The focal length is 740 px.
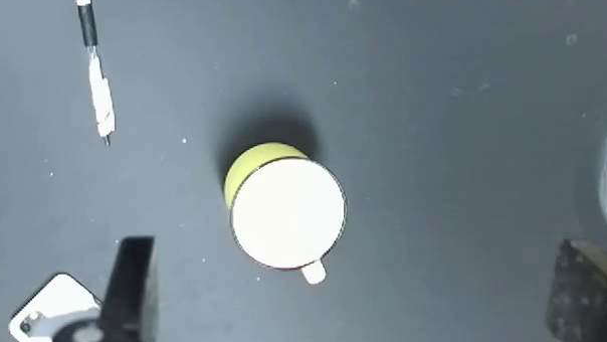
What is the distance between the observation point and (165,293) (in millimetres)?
684

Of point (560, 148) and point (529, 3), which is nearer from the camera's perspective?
point (529, 3)

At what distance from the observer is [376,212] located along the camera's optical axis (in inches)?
28.01

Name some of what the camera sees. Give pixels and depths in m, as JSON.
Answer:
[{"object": "mug", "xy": [286, 212], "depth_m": 0.592}, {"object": "pen", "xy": [94, 65], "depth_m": 0.615}]

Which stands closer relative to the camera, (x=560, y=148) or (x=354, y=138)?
(x=354, y=138)

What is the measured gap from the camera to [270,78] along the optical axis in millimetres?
655

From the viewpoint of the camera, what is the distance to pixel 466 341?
77.1cm

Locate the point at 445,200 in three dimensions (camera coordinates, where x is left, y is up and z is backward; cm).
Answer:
(-13.4, -2.9, -72.5)

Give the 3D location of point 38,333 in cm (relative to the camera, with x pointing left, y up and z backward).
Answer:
(24.3, -14.9, -65.3)

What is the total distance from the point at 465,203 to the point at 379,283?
0.113m

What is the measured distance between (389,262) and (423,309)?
0.065 meters

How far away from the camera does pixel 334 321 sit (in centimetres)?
73.1

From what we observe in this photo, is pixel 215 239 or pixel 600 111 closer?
pixel 215 239

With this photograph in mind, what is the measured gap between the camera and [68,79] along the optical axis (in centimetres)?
61.4

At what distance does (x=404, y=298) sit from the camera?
742 millimetres

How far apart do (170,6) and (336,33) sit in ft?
0.485

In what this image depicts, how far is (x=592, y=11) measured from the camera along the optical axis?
27.91 inches

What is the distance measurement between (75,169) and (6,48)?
118 mm
